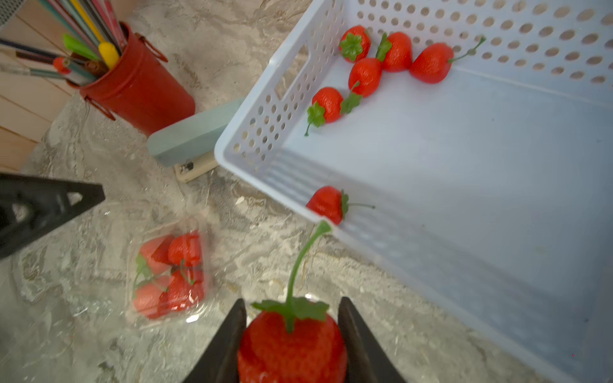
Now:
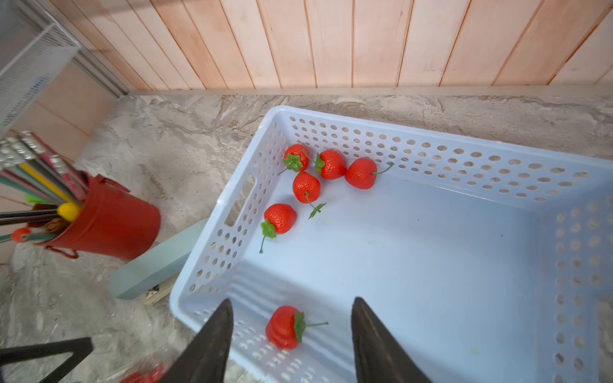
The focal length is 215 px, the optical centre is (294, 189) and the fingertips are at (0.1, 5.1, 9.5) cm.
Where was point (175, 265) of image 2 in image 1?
[215, 134]
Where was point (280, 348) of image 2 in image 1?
[324, 216]
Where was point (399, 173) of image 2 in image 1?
[479, 69]
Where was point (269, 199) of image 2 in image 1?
[318, 87]
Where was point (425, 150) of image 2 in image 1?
[522, 36]
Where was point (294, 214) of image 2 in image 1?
[344, 106]
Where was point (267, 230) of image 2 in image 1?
[314, 115]
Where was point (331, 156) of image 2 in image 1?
[399, 39]
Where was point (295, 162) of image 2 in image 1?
[354, 46]
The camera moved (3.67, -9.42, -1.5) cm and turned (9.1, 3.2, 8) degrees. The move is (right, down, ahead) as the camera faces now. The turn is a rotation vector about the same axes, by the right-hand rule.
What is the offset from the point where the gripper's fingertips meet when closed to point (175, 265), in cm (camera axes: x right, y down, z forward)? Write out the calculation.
Same point in image 1: (215, 134)
Lens distortion: small, but non-square pixels can throw off triangulation
Depth by eye ≈ 27.8 cm
Right of the camera ≈ -15.4 cm
Down from the camera ≈ 9.3 cm
From the fingertips = (right, down, depth) - fingertips = (-15.4, 9.3, 27.8) - (0.1, 5.1, 9.5) = (-15.5, 4.2, 18.3) cm
Between the fingers? no
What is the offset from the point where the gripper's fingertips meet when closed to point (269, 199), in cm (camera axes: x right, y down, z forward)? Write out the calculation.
Same point in image 1: (318, 87)
Lens distortion: small, but non-square pixels can throw off triangulation
Depth by eye ≈ 31.8 cm
Right of the camera = (x - centre x) · depth / focal length = (269 - 294) · 31.8 / 215 = -3.7 cm
Down from the camera = (y - centre y) · depth / focal length = (199 - 189) · 31.8 / 215 = 1.5 cm
From the fingertips = (right, down, depth) - fingertips = (-3.7, 1.5, 31.8) - (0.1, 5.1, 9.5) = (-3.8, -3.6, 22.3) cm
Between the fingers? no
